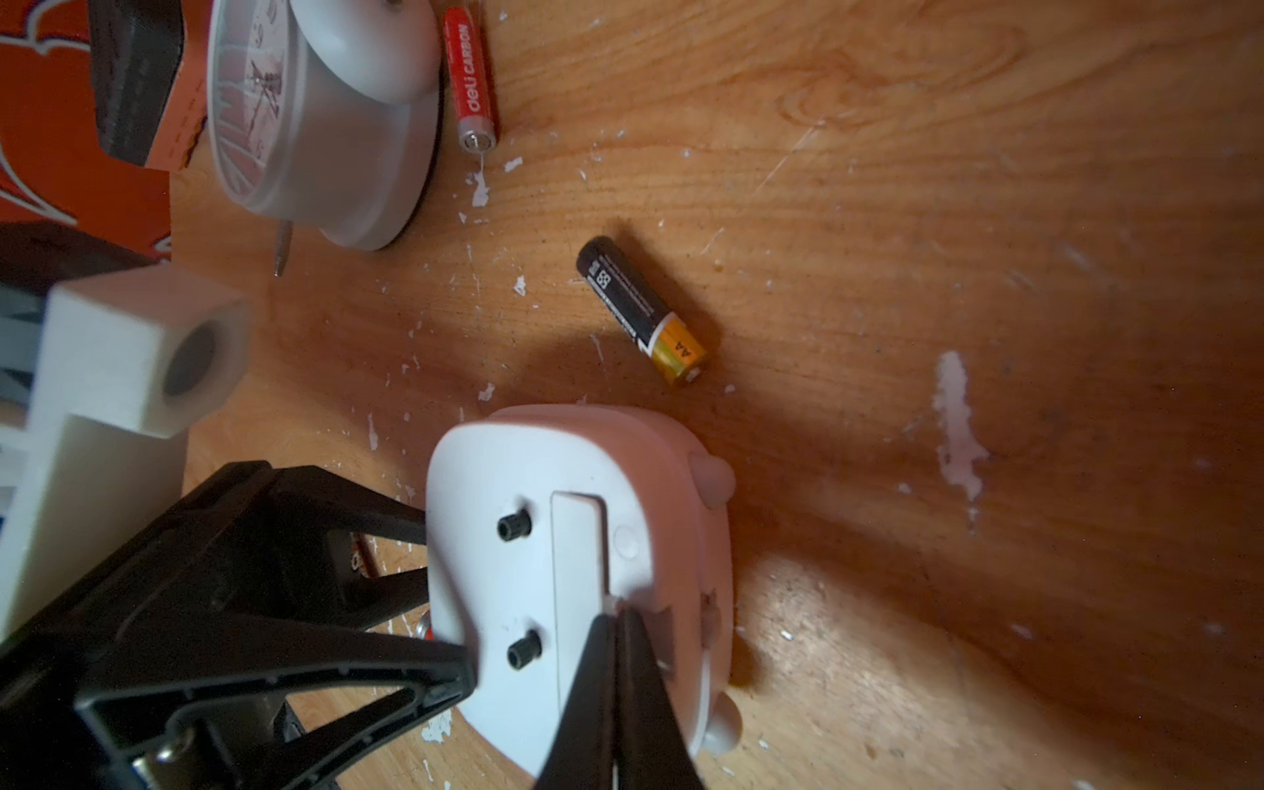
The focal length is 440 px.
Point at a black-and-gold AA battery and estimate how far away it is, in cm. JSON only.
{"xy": [656, 327], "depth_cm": 11.9}
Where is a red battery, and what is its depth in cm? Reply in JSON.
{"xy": [467, 67], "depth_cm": 16.4}
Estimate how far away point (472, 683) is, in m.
0.128
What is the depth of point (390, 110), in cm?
17.7
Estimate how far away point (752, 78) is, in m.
0.114
